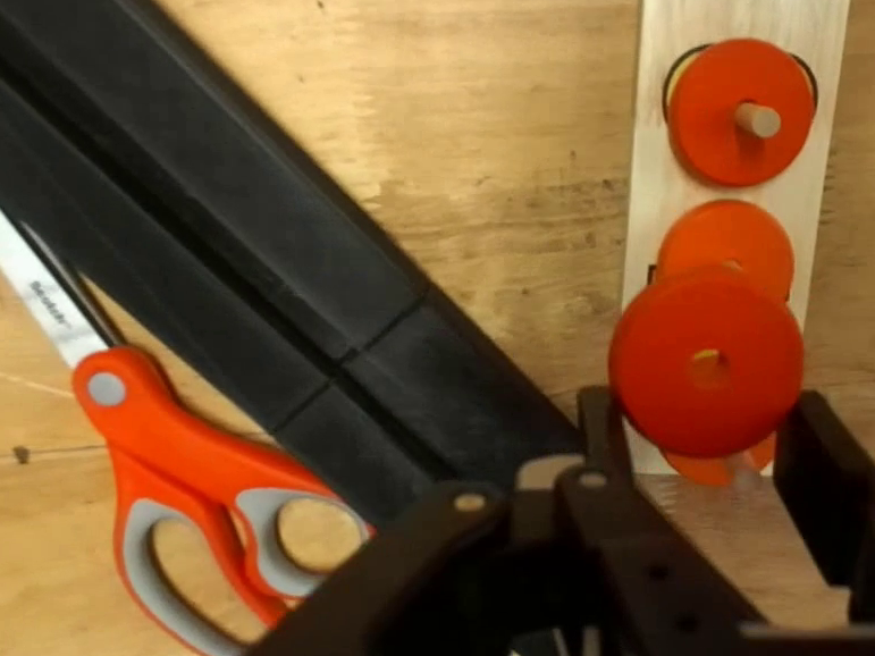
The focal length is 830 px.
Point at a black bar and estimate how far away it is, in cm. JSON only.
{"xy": [277, 272], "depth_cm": 22.6}
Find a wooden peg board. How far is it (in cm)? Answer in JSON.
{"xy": [656, 183], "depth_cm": 22.6}
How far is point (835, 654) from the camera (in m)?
0.093
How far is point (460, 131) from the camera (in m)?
0.232
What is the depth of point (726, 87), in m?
0.208
